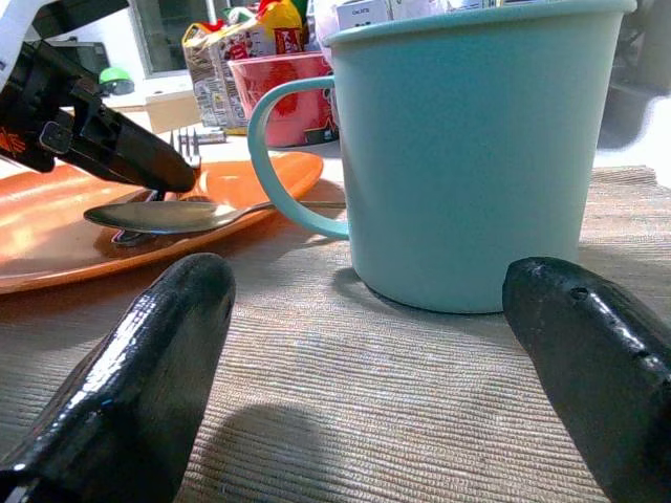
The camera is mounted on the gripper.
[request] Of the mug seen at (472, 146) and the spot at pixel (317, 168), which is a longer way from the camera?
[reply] spot at pixel (317, 168)
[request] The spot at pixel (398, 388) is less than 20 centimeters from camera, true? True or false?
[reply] True.
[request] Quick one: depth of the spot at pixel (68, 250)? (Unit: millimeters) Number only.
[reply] 196
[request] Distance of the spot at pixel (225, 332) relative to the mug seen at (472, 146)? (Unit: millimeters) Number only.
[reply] 73
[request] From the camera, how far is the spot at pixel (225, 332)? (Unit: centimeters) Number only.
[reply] 9.8
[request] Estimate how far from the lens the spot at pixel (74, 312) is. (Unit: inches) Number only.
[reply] 5.8
